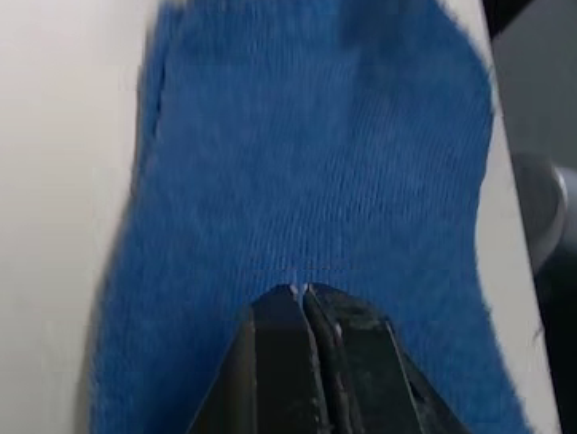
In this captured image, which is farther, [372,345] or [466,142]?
[466,142]

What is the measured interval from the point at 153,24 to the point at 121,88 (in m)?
0.025

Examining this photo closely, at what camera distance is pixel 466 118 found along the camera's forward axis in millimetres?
162

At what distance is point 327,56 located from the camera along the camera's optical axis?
15.6cm

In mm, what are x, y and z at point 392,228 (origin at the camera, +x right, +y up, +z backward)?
(21, -3, -131)

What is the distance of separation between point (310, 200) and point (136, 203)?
0.115 feet

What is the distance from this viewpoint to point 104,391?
4.14 inches

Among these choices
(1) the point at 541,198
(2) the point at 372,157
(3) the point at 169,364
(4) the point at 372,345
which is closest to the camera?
(4) the point at 372,345

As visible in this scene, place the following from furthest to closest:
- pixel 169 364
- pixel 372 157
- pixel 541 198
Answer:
pixel 541 198, pixel 372 157, pixel 169 364

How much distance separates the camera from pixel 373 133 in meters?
0.144

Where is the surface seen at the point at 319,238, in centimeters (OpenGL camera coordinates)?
(0.6, -0.4, -12.5)

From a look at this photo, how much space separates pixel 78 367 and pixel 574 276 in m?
0.317

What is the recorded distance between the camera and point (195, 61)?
0.146 metres

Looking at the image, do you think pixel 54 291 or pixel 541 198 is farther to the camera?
pixel 541 198

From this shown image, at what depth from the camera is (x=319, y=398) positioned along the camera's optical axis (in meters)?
0.065

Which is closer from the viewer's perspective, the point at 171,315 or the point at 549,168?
the point at 171,315

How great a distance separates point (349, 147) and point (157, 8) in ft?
0.232

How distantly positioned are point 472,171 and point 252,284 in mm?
66

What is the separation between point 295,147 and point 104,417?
0.219ft

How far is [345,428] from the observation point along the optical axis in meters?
0.063

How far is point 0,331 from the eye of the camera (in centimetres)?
11.4

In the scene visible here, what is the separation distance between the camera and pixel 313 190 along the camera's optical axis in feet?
0.429

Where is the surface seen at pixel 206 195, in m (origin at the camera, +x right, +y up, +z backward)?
(-0.016, 0.004, -0.124)
